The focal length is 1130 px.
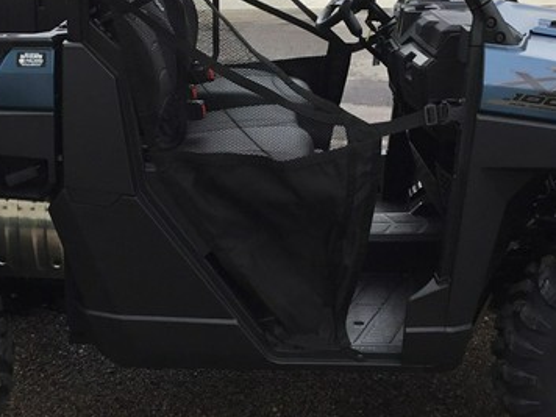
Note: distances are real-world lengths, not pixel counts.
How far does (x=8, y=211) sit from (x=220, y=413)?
98cm

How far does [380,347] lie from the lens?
329cm

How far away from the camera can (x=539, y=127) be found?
9.97 feet

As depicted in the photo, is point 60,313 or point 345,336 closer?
point 345,336

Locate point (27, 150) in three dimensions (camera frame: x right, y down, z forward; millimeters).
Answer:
(-693, -159, 3099)

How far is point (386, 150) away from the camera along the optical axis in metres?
4.03

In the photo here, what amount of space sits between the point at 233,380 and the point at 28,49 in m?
1.51

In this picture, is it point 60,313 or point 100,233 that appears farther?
point 60,313

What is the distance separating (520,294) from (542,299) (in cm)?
8

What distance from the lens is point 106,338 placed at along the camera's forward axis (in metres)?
3.29

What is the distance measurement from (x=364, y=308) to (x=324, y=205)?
459mm

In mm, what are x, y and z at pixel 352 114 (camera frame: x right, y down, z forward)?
(211, -267, 3218)

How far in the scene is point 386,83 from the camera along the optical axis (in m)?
4.23

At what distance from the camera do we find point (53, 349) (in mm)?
4281

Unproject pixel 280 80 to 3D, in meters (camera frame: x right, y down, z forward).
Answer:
(0.01, -0.36, 3.20)

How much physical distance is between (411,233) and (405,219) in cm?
12

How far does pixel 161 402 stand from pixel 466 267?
1252 mm

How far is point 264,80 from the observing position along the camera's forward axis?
10.6 feet

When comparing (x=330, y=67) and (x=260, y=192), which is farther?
(x=330, y=67)

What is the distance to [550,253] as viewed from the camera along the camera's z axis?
331 cm

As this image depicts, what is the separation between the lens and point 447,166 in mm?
3418
